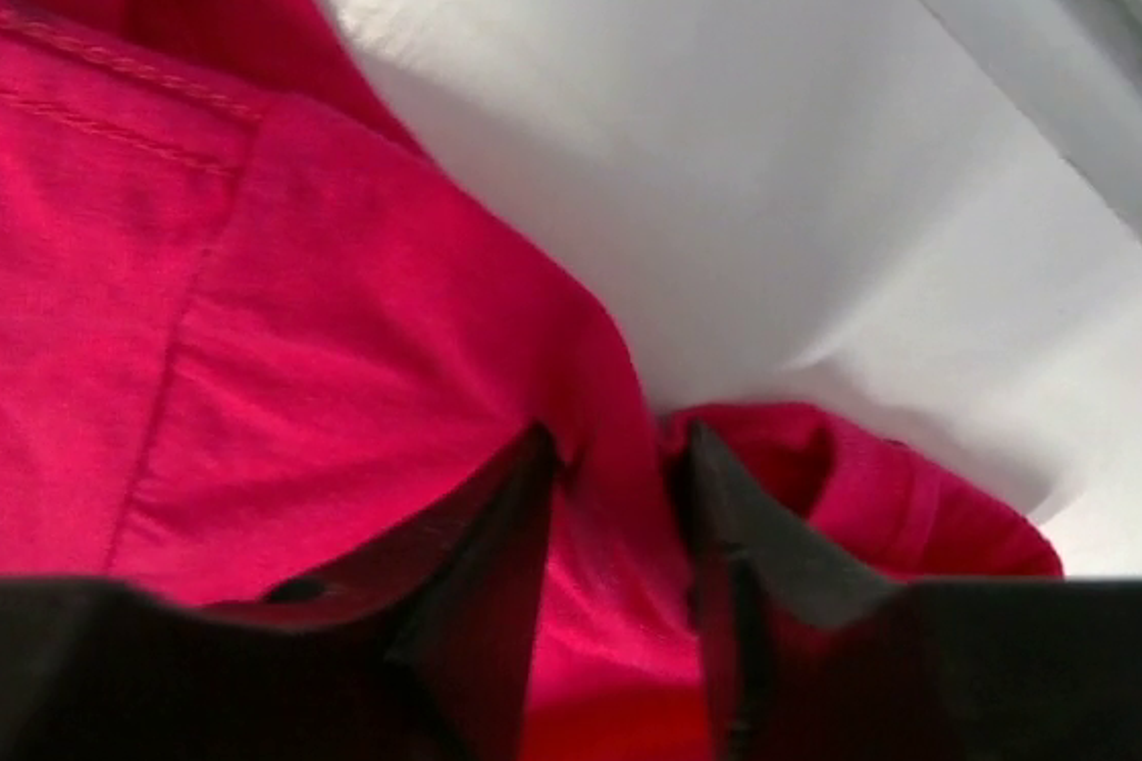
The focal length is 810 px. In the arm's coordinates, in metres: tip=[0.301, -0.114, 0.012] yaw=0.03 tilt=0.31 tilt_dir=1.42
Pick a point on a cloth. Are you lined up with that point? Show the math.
Cloth: at (260, 335)
Going straight down, the gripper lands at: (618, 442)
Gap right in the image: about -0.054 m
Gap up in the image: about 0.032 m
Image right, in the arm's axes = (cos(yaw), sin(yaw)) = (cos(0.03), sin(0.03)) = (1.000, 0.030)
Image up, in the arm's axes = (-sin(yaw), cos(yaw)) = (-0.030, 1.000)
Move = gap right * image right + gap up * image up = -0.054 * (1.000, 0.030) + 0.032 * (-0.030, 1.000) = (-0.055, 0.030) m
New position = tip + move = (0.301, -0.114) + (-0.055, 0.030) = (0.246, -0.084) m
Length of the move = sqrt((-0.055)^2 + 0.030^2) = 0.063 m
Lined up (within 0.02 m)? 0.063 >= 0.02, so no
